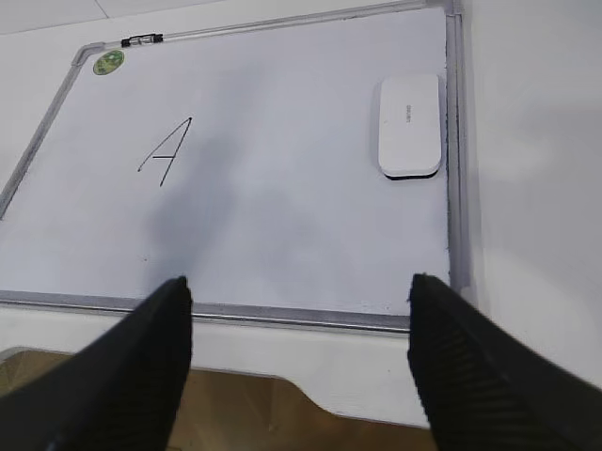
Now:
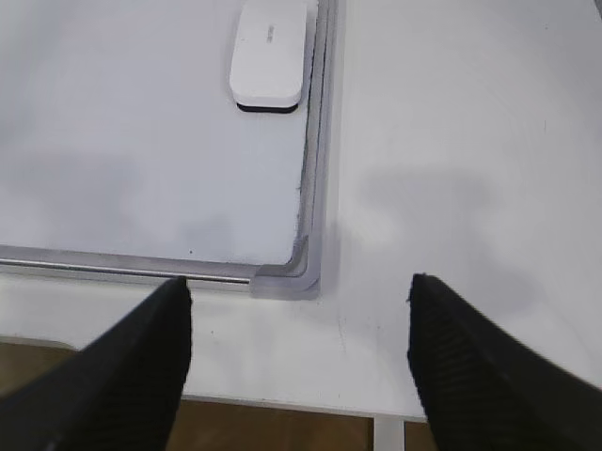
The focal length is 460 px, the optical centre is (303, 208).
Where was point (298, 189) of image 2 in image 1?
[447, 249]
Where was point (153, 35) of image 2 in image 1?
[310, 119]
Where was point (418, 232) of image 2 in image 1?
[561, 283]
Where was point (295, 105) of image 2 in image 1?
[436, 171]
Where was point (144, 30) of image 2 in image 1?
[303, 115]
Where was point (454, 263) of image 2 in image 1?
out of view
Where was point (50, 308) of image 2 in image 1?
[269, 351]
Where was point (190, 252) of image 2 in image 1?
[363, 305]
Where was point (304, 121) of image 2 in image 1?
[444, 184]
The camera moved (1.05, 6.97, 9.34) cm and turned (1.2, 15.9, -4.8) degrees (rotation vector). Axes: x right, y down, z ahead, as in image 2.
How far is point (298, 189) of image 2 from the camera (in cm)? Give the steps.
In image 1: (447, 249)
Lens distortion: small
Corrected for the turn = (447, 249) rotated by (-1.2, -15.9, 4.8) degrees = (311, 263)
Disparity in y = 263 - 189 = 74 px
Pixels from centre = 263 - 208 = 55 px
Depth = (focal length × move down - pixels from centre × move ahead) / disparity = (460 × 6.97 - 55 × 9.34) / 74 = (3206.2 - 513.7) / 74 = 2692.5 / 74 = 36.4 cm
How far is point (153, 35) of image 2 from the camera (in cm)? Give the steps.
In image 1: (310, 119)
Lens distortion: small
Corrected for the turn = (310, 119) rotated by (-1.2, -15.9, 4.8) degrees = (187, 122)
Disparity in y = 122 - 35 = 87 px
Pixels from centre = 122 - 208 = -86 px
Depth = (focal length × move down - pixels from centre × move ahead) / disparity = (460 × 6.97 - (-86) × 9.34) / 87 = (3206.2 - (-803.24)) / 87 = 4009.44 / 87 = 46.1 cm
